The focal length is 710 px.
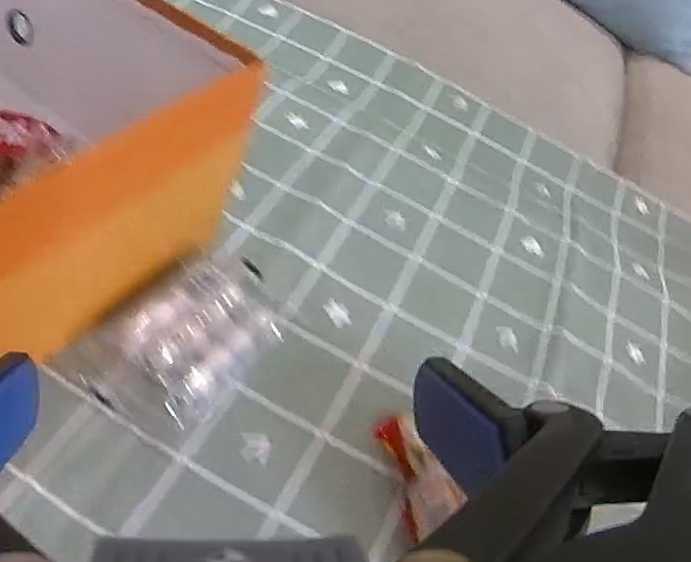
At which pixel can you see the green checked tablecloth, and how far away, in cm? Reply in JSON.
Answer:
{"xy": [476, 242], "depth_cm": 46.7}

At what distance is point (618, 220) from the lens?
554mm

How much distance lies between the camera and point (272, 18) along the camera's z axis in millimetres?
594

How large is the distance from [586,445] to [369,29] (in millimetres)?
596

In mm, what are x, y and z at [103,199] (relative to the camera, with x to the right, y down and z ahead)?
(-91, -30, 256)

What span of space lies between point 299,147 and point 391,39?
0.22 metres

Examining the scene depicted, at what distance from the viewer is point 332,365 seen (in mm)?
358

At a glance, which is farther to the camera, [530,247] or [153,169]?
[530,247]

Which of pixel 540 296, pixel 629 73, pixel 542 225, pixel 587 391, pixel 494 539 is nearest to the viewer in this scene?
pixel 494 539

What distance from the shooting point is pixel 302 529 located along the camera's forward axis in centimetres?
29.3

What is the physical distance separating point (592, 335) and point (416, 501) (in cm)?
19.7

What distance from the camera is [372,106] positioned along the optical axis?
1.780ft

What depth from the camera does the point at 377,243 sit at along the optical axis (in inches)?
17.11

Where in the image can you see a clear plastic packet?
(201, 336)

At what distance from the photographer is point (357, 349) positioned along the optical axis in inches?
14.58

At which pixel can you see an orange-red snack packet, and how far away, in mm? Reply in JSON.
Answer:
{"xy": [419, 483], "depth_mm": 307}

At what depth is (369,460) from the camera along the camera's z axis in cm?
32.8

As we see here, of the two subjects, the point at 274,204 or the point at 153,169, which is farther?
the point at 274,204

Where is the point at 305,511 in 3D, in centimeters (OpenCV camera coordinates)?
(-1.5, 10.0, 29.9)

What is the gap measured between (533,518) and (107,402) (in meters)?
0.26
